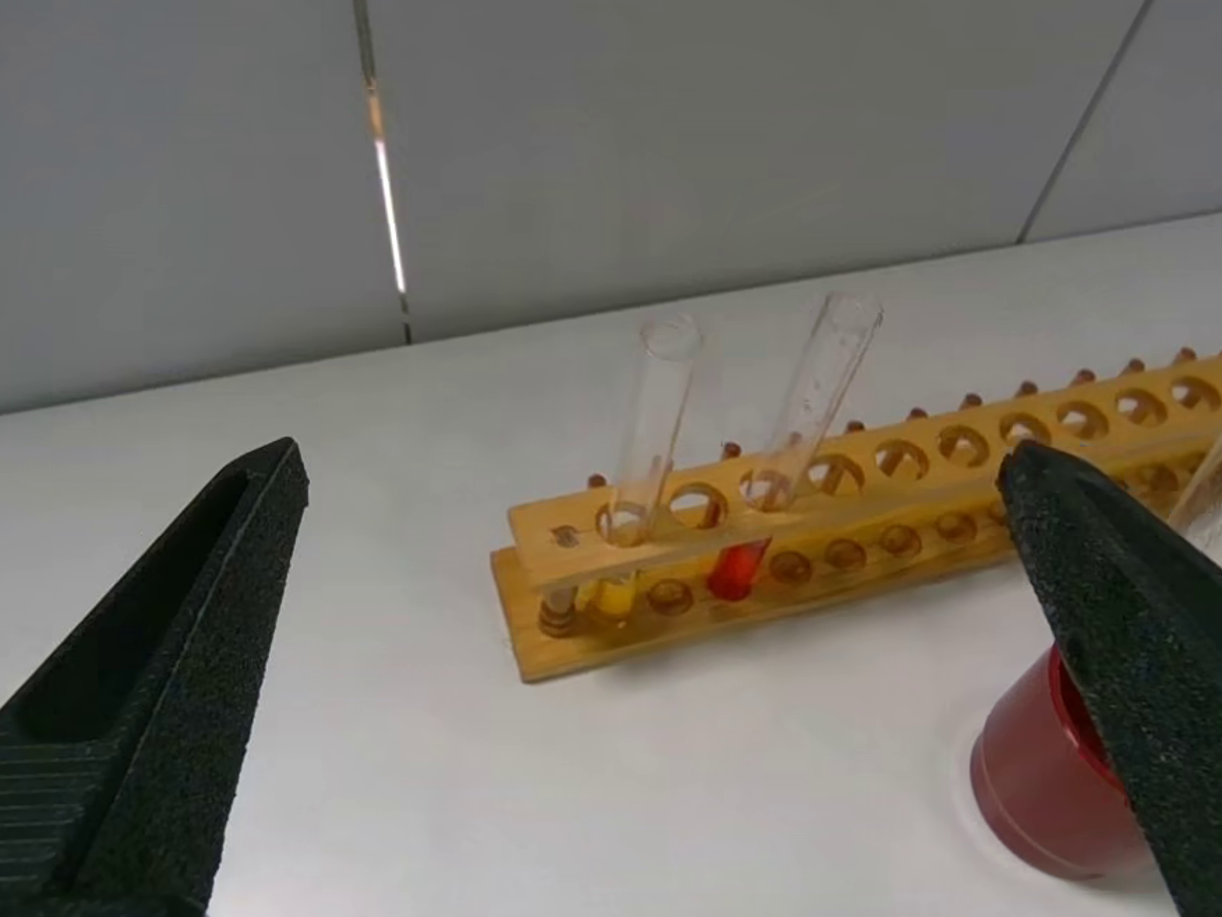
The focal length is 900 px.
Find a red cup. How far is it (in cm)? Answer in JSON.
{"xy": [1051, 793], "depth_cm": 31.6}
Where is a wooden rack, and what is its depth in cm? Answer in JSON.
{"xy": [889, 497], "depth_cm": 35.2}
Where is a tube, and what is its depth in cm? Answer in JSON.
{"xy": [851, 316], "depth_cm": 27.0}
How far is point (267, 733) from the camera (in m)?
0.379
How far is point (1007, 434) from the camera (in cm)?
38.2
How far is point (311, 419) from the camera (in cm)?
48.1
